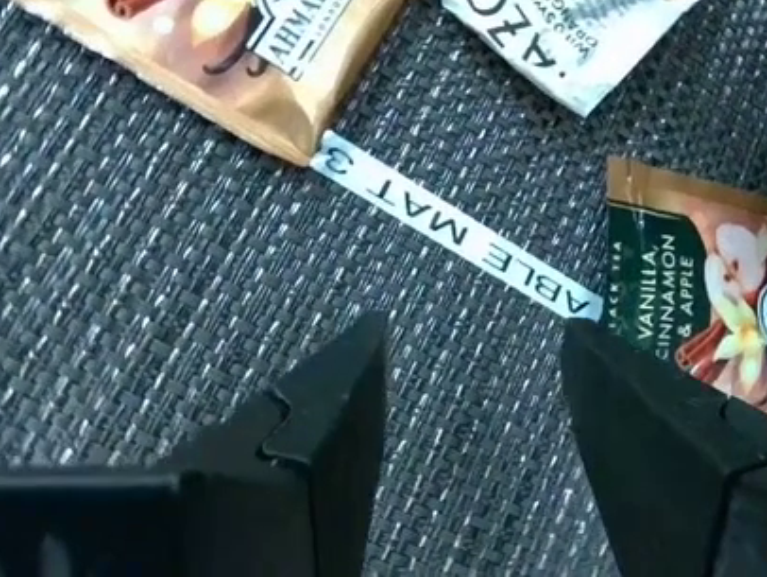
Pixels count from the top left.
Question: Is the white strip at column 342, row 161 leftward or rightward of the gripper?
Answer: left

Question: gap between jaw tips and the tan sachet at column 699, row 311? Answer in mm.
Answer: ~84 mm

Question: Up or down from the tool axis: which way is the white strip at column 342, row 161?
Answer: up

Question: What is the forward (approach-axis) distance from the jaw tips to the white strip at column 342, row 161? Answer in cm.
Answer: ~4.1 cm

